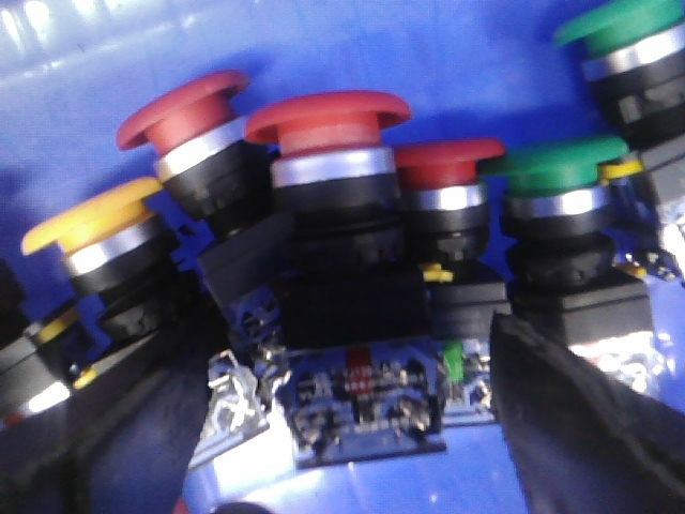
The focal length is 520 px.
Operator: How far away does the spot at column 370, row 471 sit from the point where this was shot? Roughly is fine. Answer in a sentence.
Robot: The camera is separated from the spot at column 370, row 471 by 0.17 metres.
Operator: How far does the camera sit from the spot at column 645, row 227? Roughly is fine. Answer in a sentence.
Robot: The spot at column 645, row 227 has a depth from the camera of 0.15 metres.
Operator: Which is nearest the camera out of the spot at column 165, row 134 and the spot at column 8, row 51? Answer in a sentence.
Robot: Between the spot at column 165, row 134 and the spot at column 8, row 51, the one closer to the camera is the spot at column 165, row 134.
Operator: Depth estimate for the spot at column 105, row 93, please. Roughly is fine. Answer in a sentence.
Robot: Seen from the camera, the spot at column 105, row 93 lies at a depth of 0.16 metres.
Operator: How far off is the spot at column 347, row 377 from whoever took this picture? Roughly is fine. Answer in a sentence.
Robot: The camera sees the spot at column 347, row 377 at a depth of 0.11 metres.
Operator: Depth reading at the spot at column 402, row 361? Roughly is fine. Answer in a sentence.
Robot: The camera is separated from the spot at column 402, row 361 by 0.11 metres.
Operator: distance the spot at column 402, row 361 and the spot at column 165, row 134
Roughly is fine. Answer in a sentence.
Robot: The spot at column 402, row 361 and the spot at column 165, row 134 are 0.08 metres apart.
